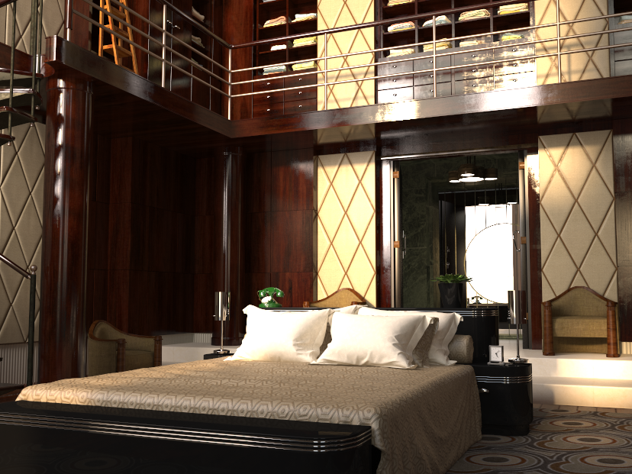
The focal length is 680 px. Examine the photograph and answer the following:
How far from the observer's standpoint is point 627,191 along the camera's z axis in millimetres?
5522

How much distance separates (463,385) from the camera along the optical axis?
3180 mm

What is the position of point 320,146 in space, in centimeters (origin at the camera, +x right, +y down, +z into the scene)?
(4, -88, 659)

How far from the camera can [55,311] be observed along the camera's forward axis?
4439 millimetres

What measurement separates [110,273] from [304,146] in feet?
7.15

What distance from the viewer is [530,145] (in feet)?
19.8

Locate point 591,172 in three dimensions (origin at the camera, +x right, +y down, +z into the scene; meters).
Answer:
(2.34, -0.54, 5.73)

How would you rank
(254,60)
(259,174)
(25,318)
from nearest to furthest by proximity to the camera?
(25,318) → (259,174) → (254,60)

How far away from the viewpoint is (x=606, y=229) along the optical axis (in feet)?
18.5

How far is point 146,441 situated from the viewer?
6.74ft

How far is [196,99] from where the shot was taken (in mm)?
6879

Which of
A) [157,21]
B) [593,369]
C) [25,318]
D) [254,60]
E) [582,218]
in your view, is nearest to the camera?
[593,369]

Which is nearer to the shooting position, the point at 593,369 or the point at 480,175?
the point at 593,369

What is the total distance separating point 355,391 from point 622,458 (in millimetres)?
1423

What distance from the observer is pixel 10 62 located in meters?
4.47

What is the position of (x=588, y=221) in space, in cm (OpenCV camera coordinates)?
(231, -13, 571)

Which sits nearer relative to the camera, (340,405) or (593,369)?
(340,405)

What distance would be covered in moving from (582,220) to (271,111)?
128 inches

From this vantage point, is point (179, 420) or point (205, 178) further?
point (205, 178)

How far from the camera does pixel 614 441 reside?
334 centimetres

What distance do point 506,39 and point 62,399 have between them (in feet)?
17.1

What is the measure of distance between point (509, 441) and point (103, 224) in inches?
165

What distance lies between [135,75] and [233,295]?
7.73ft
